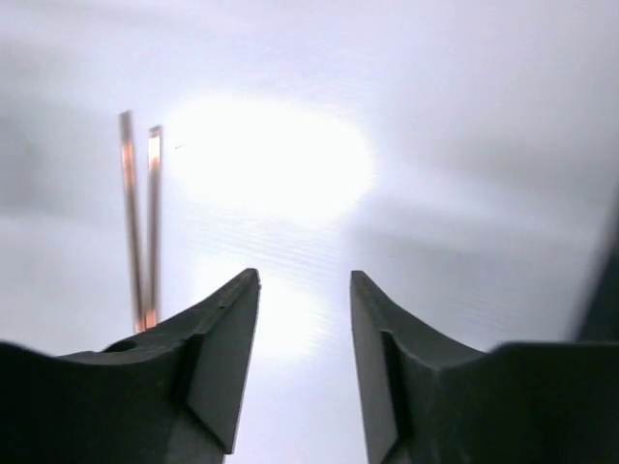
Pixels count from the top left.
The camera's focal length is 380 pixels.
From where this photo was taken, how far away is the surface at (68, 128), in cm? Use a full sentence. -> Relative to the camera, the surface at (68, 128) sits at a depth of 32.7 centimetres.
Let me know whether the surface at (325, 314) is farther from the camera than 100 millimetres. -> yes
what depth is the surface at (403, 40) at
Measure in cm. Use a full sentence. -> The estimated depth of the surface at (403, 40) from the camera is 26.1 centimetres.
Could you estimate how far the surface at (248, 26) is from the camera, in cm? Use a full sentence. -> In camera coordinates, the surface at (248, 26) has a depth of 28.2 centimetres.
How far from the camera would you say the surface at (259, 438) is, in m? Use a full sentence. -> From the viewpoint of this photo, the surface at (259, 438) is 0.333 metres away.
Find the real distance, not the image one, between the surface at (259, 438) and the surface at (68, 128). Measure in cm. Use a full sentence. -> The distance from the surface at (259, 438) to the surface at (68, 128) is 32.0 centimetres.
